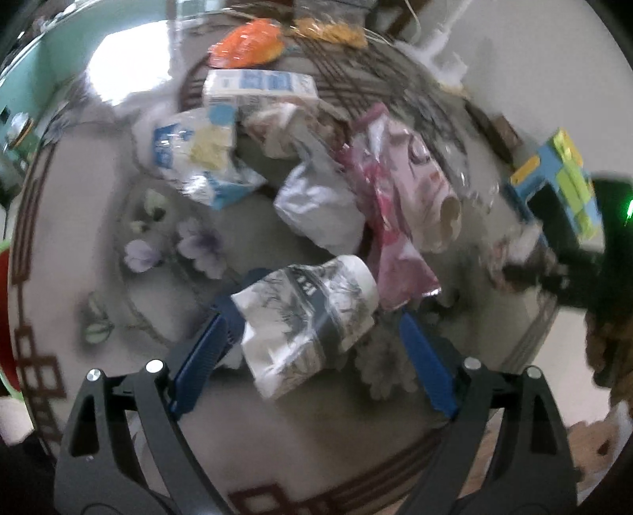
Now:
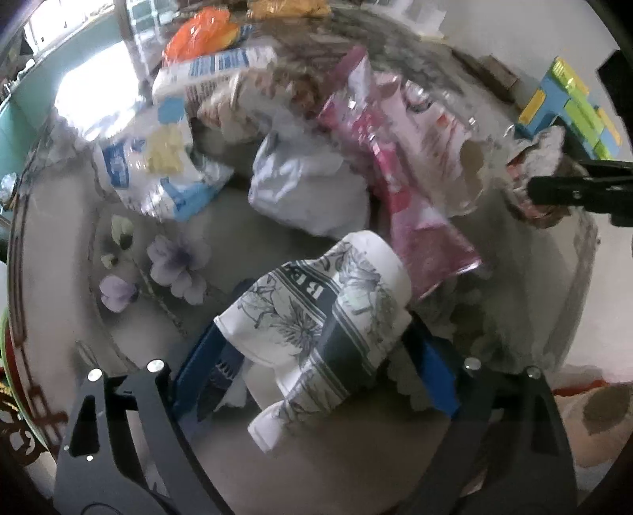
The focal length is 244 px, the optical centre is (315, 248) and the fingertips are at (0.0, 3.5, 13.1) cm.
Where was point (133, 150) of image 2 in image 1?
[180, 138]
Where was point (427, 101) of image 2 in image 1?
[427, 157]
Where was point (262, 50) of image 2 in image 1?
[304, 79]
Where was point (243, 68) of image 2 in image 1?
[287, 93]
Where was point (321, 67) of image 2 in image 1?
[347, 101]
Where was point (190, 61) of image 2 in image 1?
[241, 71]
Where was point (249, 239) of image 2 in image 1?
[267, 236]
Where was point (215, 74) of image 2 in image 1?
[263, 92]
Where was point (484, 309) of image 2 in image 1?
[440, 330]
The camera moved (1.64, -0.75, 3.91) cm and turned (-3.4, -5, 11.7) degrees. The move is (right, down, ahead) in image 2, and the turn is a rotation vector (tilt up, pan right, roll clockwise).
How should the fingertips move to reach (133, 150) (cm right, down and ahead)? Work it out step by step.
Same point in image 1: (180, 138)
Lens distortion: too large to triangulate
Estimated depth ≈ 12.1 cm
Right of the camera ≈ -12.4 cm
Down from the camera ≈ -6.7 cm
From the fingertips = (right, down, depth) − fingertips = (-12.4, -6.7, 12.1) − (0.0, 3.5, 13.1) = (-12.4, -10.2, -1.0) cm
Would closing now pinch that exact spot? no
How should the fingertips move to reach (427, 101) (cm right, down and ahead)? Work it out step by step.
Same point in image 1: (427, 157)
Lens distortion: too large to triangulate
Estimated depth ≈ 13.8 cm
Right of the camera ≈ 8.0 cm
Down from the camera ≈ -10.5 cm
From the fingertips = (right, down, depth) − fingertips = (8.0, -10.5, 13.8) − (0.0, 3.5, 13.1) = (8.0, -14.0, 0.7) cm
Would closing now pinch that exact spot? no
